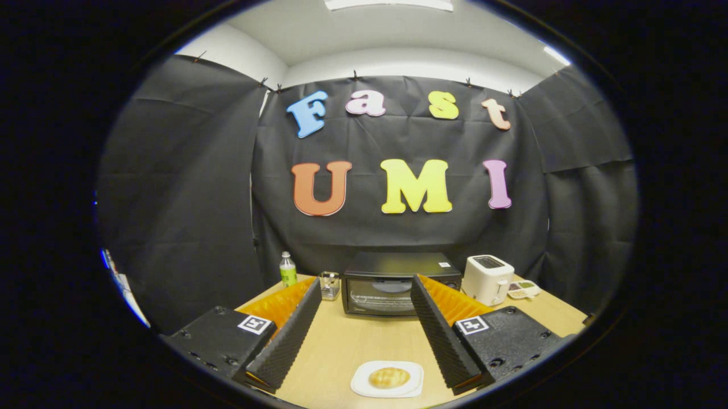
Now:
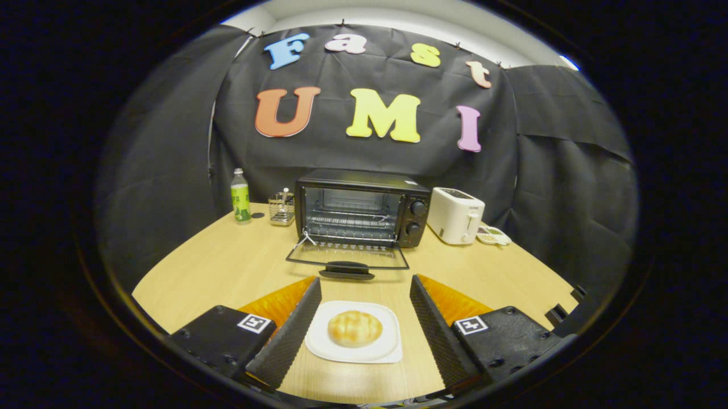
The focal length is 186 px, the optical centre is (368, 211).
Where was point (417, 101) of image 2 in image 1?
[445, 165]
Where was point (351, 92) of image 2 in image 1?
[381, 164]
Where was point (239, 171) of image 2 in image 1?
[286, 255]
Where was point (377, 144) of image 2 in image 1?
[412, 218]
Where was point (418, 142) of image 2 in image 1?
[451, 211]
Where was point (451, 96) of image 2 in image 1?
[476, 150]
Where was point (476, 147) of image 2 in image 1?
[507, 203]
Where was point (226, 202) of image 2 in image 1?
[273, 271]
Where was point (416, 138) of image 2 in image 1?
[448, 207]
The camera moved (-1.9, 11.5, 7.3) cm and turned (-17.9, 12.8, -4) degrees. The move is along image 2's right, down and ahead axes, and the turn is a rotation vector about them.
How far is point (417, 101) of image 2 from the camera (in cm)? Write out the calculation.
In image 1: (445, 165)
Lens distortion: too large to triangulate
Depth by eye: about 75.9 cm
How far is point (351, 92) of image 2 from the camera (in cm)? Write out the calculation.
In image 1: (381, 164)
Lens distortion: too large to triangulate
Depth by eye: about 71.2 cm
